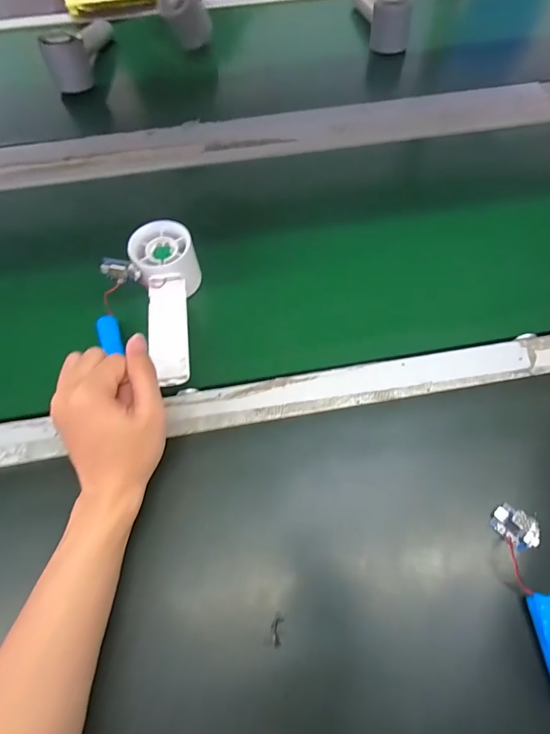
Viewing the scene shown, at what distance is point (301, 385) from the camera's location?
375 millimetres

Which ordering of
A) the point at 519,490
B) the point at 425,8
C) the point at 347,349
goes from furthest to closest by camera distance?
the point at 425,8, the point at 347,349, the point at 519,490

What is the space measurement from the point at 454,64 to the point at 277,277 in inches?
26.09

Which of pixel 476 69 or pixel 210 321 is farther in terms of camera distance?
pixel 476 69

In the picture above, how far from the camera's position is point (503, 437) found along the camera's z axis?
0.455 m

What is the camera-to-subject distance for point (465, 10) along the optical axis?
738 mm

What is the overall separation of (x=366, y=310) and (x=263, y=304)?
13.3 cm

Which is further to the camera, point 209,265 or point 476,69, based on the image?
point 476,69

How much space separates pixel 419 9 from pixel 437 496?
832 mm

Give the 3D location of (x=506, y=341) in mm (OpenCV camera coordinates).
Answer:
(220, -24, 383)

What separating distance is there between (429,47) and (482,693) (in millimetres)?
1015

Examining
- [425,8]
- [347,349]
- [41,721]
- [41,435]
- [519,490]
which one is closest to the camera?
[41,721]

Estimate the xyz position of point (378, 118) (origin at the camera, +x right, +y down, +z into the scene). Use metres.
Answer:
(0.141, -0.336, 0.561)

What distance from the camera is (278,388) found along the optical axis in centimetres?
37.5

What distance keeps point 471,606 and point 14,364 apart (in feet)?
2.474

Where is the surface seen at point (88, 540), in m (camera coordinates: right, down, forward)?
(-0.127, 0.119, 0.288)

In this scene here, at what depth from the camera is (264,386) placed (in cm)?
37.7

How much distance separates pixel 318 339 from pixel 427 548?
11.14 inches

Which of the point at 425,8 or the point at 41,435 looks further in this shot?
the point at 425,8

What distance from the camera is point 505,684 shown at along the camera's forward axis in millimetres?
390

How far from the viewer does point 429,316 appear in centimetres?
51.3

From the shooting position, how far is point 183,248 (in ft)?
1.315

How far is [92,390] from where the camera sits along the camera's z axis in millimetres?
292
